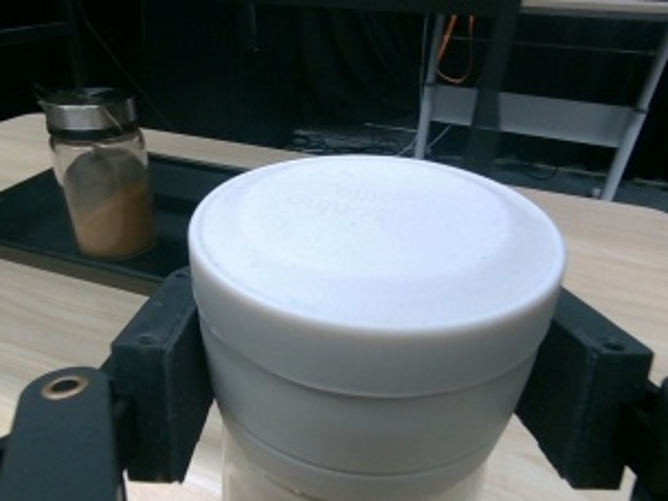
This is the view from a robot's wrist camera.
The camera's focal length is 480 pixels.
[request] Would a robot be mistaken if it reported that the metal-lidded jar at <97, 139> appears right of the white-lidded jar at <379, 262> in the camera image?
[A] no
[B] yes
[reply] [B] yes
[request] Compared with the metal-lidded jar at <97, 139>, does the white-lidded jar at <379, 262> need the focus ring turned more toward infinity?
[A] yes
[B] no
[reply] [B] no
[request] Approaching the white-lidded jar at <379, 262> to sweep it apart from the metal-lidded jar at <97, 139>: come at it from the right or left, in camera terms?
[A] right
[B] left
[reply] [B] left
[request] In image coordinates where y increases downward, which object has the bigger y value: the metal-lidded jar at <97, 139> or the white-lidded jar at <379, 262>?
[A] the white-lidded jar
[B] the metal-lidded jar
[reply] [A] the white-lidded jar
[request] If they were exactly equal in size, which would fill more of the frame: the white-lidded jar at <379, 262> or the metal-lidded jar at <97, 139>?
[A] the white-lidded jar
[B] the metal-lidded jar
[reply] [A] the white-lidded jar
